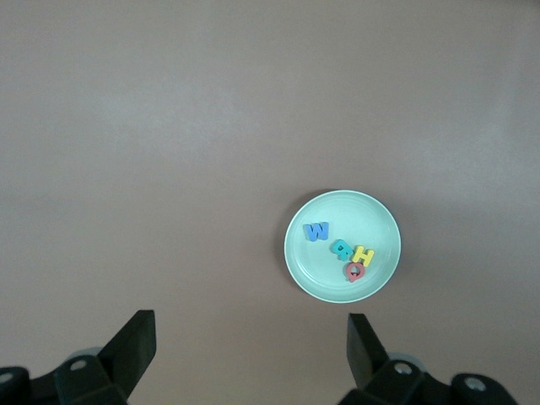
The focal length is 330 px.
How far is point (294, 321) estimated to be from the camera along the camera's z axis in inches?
24.00

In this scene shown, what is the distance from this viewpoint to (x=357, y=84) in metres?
0.548

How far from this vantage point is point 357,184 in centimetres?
57.2

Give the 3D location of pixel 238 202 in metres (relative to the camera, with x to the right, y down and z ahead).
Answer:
(-0.061, -0.007, 0.579)

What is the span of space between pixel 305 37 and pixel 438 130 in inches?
10.83

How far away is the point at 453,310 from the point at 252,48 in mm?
589

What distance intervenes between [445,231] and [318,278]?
0.241 metres

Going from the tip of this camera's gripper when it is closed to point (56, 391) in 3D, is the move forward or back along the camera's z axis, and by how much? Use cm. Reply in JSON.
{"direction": "back", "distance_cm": 6.9}

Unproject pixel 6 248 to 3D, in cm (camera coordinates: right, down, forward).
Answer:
(-48.8, 7.8, 59.4)

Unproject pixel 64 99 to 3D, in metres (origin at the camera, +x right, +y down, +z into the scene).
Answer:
(-0.357, -0.182, 0.556)

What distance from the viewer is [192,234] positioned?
0.588 m

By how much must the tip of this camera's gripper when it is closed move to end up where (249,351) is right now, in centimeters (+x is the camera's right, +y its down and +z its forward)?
(-3.4, 21.4, 45.5)

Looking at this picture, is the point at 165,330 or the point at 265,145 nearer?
the point at 265,145

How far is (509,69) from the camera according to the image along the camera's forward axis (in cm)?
54.2

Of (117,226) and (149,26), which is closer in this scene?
(149,26)

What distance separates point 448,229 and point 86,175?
2.134 ft

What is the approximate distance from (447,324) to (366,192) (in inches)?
11.62

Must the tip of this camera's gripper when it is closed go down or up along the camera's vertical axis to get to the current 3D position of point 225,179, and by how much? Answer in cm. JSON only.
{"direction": "up", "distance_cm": 10.9}

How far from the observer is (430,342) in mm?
612

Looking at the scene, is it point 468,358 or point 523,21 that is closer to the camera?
point 523,21

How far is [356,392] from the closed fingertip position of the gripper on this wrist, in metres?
0.084

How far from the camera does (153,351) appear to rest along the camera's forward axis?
0.147 metres

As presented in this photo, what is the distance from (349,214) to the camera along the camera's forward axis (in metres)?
0.574

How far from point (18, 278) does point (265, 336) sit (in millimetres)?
471

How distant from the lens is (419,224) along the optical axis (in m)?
0.580
